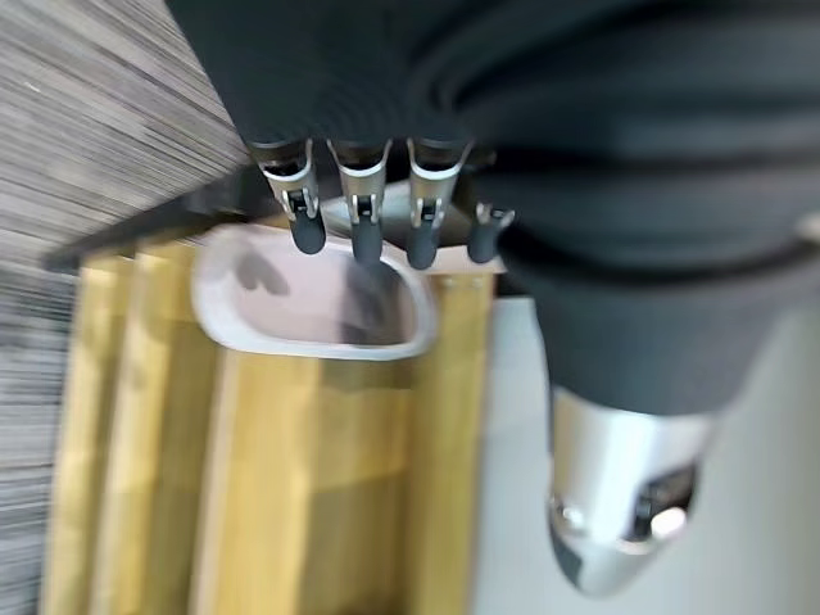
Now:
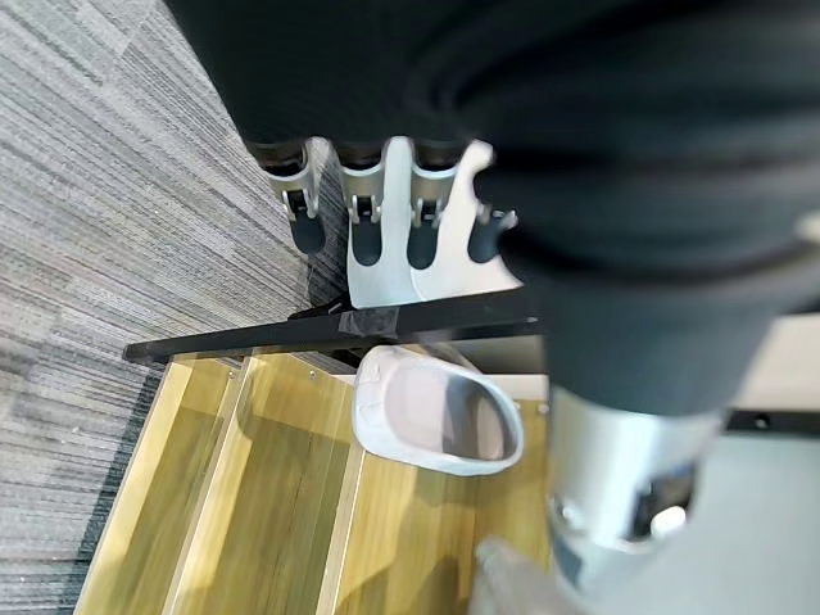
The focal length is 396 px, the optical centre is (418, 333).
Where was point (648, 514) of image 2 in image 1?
on the gripper
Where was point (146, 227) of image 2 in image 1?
[25, 109]
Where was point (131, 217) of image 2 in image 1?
[4, 98]
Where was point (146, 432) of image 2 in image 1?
[83, 341]
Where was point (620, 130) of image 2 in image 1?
on the gripper
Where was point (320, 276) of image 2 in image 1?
hidden
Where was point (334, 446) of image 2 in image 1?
hidden
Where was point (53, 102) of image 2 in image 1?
out of view
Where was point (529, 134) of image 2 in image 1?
on the gripper
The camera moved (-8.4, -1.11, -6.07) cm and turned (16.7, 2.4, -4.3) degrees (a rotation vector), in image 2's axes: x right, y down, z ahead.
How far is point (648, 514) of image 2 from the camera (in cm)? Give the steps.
Same point in image 1: it moves with the camera, so can't triangulate
Estimated depth ≈ 6.8 cm
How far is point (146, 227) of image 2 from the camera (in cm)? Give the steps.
Same point in image 1: (25, 109)
Lens distortion: too large to triangulate
Estimated depth ≈ 56.1 cm
